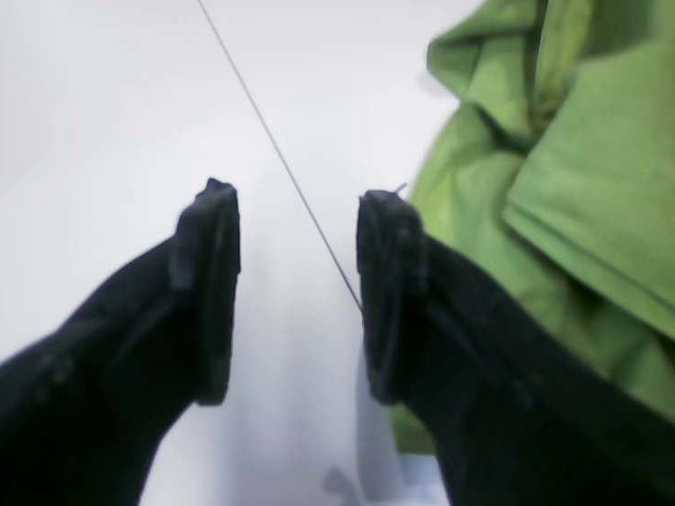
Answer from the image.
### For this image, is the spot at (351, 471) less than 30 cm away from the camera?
yes

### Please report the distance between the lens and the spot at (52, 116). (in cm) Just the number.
30.4

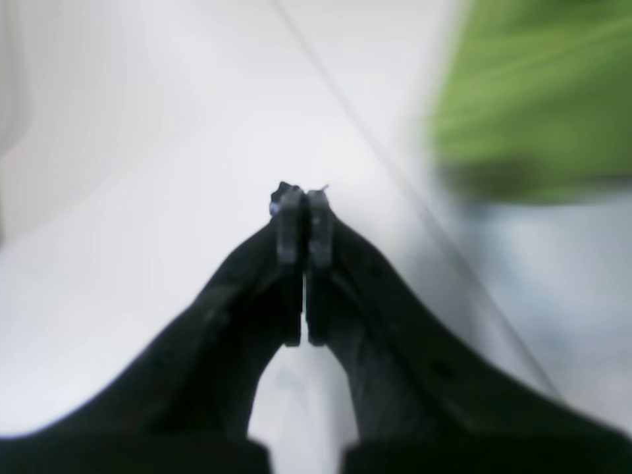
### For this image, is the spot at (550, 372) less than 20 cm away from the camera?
yes

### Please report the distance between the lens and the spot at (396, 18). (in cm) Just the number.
22.3

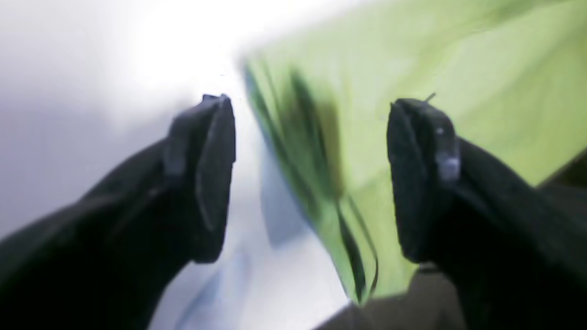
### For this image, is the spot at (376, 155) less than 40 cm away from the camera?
yes

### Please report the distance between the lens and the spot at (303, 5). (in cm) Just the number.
16.9

